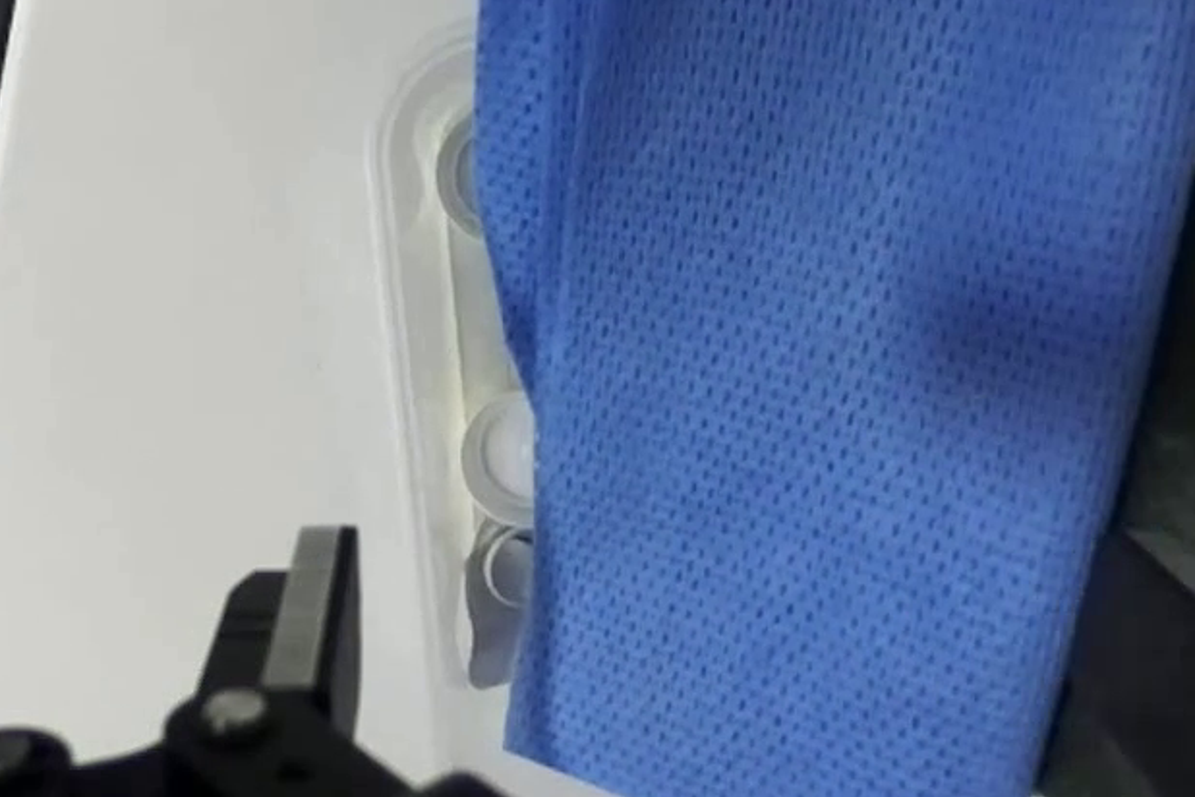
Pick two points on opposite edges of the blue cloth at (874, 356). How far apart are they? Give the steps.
Real size ~ 12.0 cm
Endpoints: (506, 335), (1143, 372)
Size in the image = sqrt((1143 - 506)**2 + (372 - 335)**2) = 638 px
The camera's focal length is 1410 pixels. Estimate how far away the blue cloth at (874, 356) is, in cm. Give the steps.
Depth = focal length * real size / size in the image = 1410 * 12.0 / 638 = 26.5 cm
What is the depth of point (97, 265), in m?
0.313
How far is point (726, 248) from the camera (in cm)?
26.3
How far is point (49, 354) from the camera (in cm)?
31.6
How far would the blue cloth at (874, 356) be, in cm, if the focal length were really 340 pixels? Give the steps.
Depth = focal length * real size / size in the image = 340 * 12.0 / 638 = 6.4 cm
